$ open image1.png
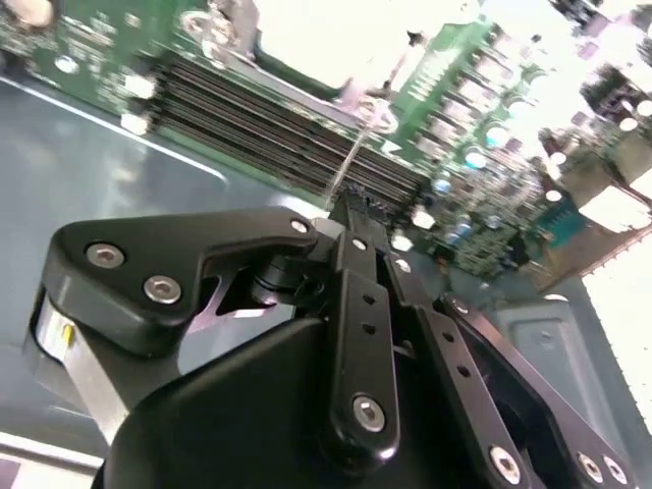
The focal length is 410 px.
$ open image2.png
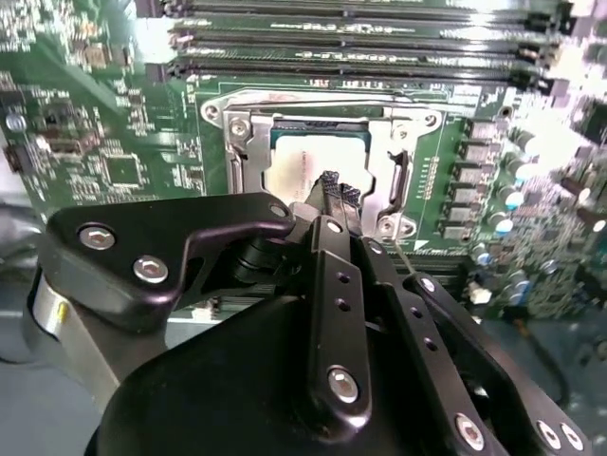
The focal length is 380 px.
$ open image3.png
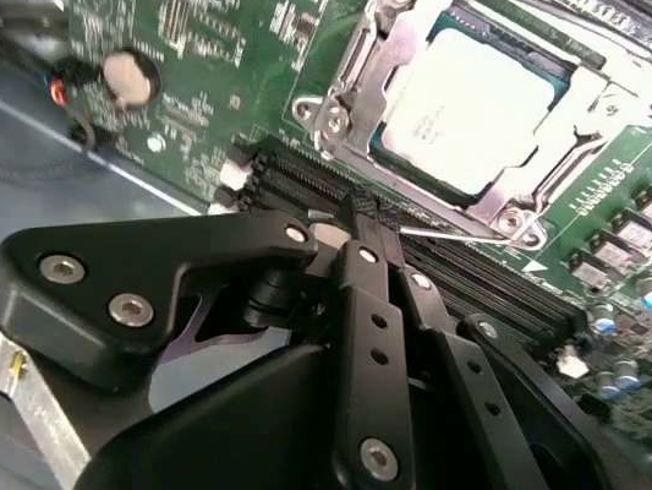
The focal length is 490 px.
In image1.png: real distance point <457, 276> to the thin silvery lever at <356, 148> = 107 millimetres
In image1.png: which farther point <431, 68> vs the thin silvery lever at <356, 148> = the thin silvery lever at <356, 148>
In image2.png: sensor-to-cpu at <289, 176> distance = 169 millimetres
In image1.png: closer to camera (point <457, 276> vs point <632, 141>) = point <632, 141>
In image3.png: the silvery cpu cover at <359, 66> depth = 154 millimetres
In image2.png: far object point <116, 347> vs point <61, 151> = point <61, 151>
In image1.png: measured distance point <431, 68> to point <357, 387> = 150 millimetres
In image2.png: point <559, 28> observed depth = 133 millimetres
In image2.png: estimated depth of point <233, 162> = 168 millimetres
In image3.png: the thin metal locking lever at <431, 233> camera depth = 185 millimetres
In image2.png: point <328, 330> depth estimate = 73 millimetres
